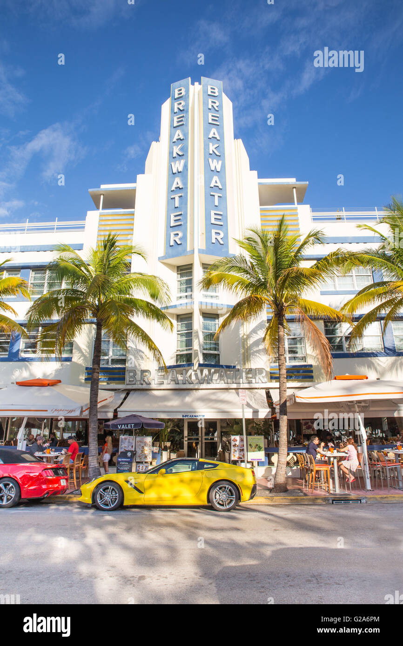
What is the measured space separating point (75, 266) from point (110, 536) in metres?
9.73

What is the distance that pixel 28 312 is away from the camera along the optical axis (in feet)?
49.0

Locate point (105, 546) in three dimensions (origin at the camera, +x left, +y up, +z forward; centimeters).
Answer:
(158, -368, 680)

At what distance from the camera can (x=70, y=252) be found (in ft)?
49.0

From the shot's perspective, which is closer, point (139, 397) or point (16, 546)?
point (16, 546)

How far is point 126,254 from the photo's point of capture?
15477mm

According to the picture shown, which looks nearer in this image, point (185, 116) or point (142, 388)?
point (142, 388)

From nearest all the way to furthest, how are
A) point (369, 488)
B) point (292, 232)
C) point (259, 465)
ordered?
point (369, 488) < point (259, 465) < point (292, 232)

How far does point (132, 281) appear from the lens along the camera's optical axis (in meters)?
15.3

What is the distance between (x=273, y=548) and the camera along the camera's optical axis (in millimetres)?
6633

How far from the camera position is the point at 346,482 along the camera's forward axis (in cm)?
1402

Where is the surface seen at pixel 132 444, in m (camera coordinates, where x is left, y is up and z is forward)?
(2.66, -4.69, 15.90)

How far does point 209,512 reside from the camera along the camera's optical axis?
10.3 m

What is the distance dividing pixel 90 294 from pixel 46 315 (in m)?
2.33

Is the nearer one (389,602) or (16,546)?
(389,602)

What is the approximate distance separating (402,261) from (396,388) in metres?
5.23

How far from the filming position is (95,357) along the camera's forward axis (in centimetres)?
1487

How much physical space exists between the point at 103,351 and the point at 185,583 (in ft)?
59.5

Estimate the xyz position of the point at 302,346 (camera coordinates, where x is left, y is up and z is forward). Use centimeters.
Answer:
(-535, -127, 2194)

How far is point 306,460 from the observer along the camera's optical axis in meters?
15.7

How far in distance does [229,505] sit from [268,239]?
8.87 m

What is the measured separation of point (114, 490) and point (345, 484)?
7.86 m

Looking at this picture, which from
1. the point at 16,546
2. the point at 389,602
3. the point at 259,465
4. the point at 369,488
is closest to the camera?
the point at 389,602
